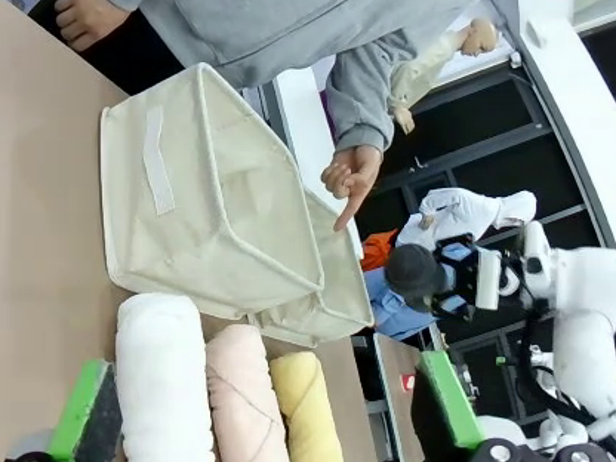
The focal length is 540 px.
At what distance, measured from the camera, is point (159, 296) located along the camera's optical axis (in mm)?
481

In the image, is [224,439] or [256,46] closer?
[224,439]

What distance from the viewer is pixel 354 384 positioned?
119.4 cm

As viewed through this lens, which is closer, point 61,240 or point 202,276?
point 61,240

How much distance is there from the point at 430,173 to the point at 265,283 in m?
4.277

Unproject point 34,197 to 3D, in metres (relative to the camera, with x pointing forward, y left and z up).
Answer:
(0.433, 0.242, 0.029)

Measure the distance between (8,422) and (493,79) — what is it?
4.892 m

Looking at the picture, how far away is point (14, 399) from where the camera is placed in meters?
0.341

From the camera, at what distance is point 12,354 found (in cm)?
35.4

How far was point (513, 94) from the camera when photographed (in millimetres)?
4481

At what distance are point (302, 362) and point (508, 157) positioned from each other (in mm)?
4156

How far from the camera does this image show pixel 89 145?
53.7 cm

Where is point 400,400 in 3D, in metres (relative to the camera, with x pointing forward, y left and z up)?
(2.262, -0.414, -0.741)

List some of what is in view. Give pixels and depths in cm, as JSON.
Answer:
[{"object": "white towel", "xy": [165, 427], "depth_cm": 41.8}]

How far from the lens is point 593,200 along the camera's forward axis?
13.159 feet

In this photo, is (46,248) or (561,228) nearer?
(46,248)

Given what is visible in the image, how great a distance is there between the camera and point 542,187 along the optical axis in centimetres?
429.0

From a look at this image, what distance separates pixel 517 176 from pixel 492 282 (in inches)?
159.88
